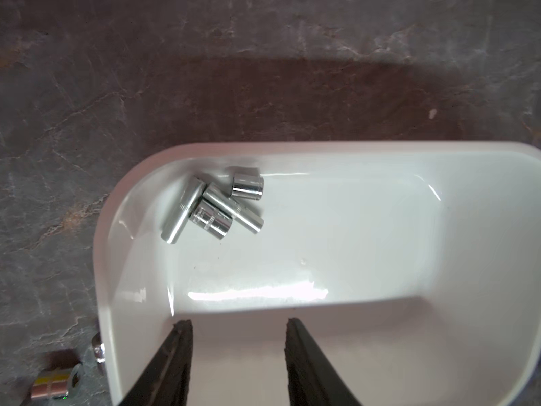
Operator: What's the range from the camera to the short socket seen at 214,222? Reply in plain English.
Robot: The depth of the short socket seen at 214,222 is 156 mm.
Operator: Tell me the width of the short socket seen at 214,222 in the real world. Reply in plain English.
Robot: The estimated width of the short socket seen at 214,222 is 16 mm.
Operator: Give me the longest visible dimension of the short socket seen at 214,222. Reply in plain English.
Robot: Judging from the image, the short socket seen at 214,222 is about 26 mm long.
